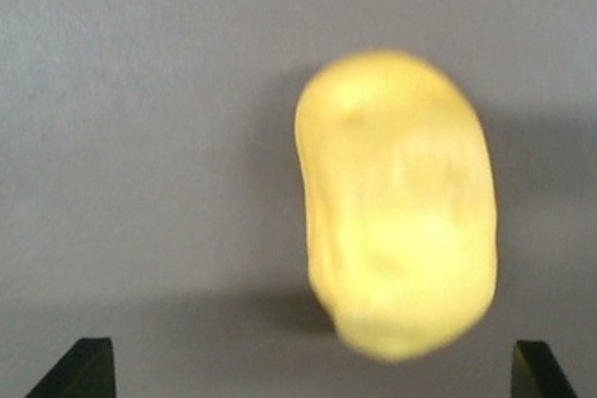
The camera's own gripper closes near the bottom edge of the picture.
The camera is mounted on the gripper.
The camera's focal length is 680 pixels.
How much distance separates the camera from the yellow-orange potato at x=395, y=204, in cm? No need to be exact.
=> Roughly 18 centimetres.
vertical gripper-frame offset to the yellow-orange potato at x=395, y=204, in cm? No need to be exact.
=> Up by 4 centimetres.
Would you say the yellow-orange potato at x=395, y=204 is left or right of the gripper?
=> Right.
